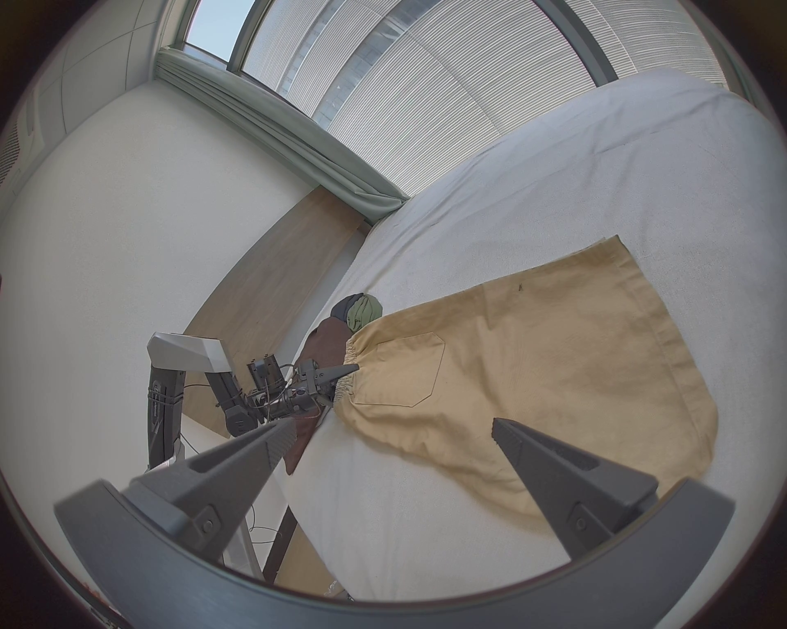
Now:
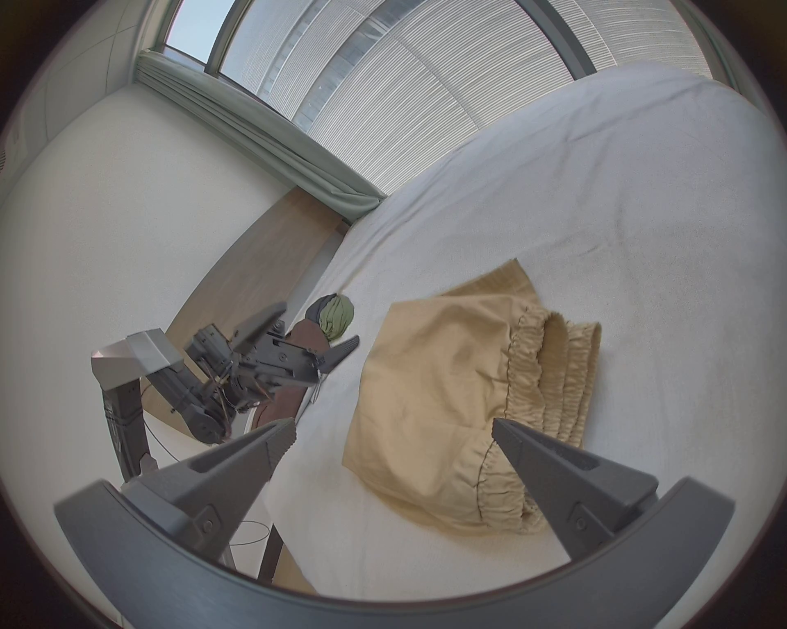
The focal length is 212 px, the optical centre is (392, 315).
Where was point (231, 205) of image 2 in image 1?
[256, 202]
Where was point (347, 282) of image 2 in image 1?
[373, 282]
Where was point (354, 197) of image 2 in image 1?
[377, 198]
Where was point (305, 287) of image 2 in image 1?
[328, 285]
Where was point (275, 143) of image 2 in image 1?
[299, 142]
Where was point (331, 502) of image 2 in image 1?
[362, 493]
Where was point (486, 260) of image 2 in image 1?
[518, 267]
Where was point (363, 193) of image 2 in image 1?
[386, 193]
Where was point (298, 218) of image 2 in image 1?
[321, 217]
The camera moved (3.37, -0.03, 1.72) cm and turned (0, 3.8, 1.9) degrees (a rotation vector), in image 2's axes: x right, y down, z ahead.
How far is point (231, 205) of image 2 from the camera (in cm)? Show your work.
In image 1: (256, 202)
Lens distortion: too large to triangulate
Estimated depth ≈ 93.4 cm
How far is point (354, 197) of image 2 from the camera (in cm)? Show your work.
In image 1: (377, 198)
Lens distortion: too large to triangulate
Estimated depth ≈ 117.1 cm
